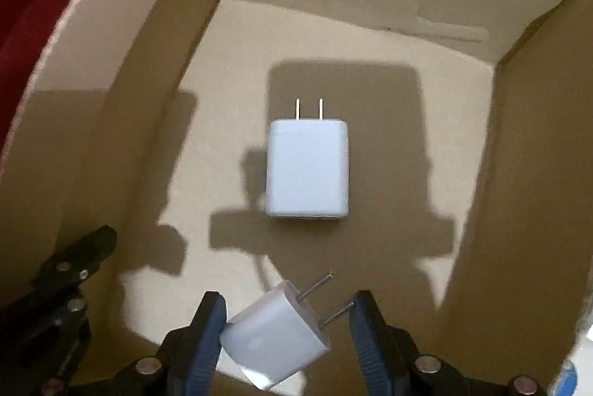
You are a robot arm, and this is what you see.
the small white plug adapter at [308, 154] how wide
Tell me briefly.
Answer: The physical width of the small white plug adapter at [308, 154] comes out to 4 cm.
